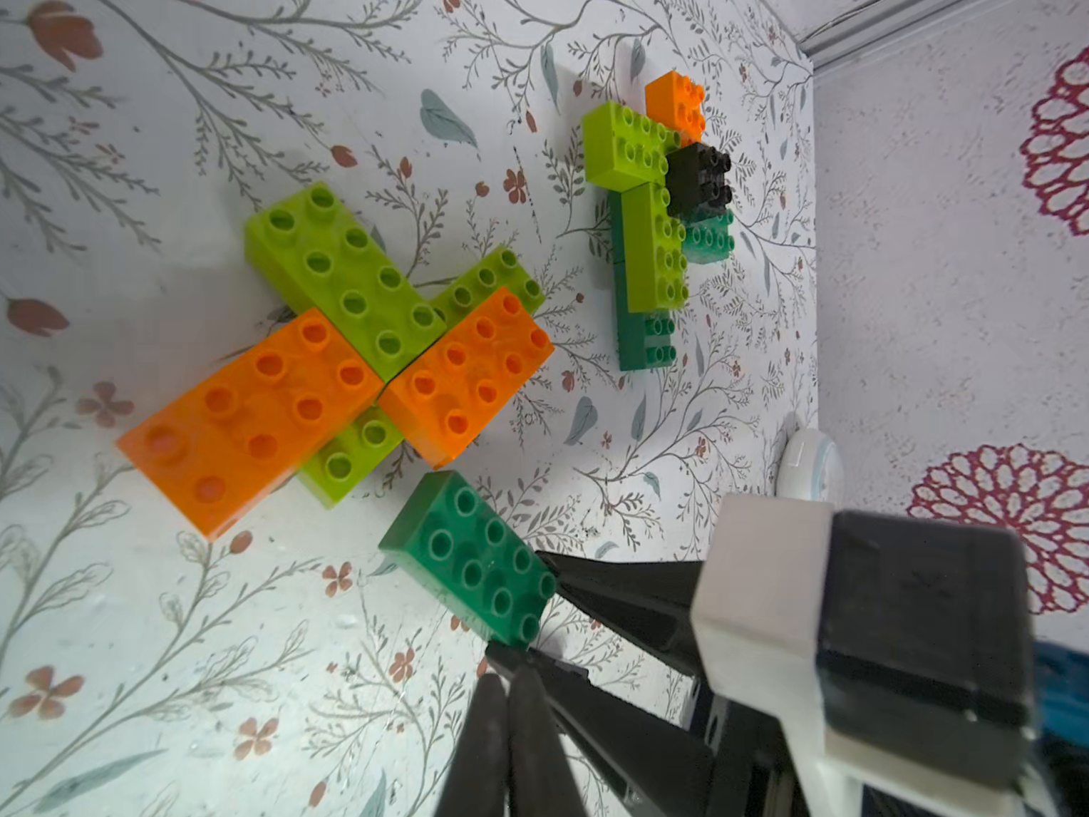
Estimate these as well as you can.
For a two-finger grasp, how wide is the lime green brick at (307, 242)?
31 millimeters
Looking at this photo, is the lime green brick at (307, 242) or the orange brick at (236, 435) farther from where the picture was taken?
the lime green brick
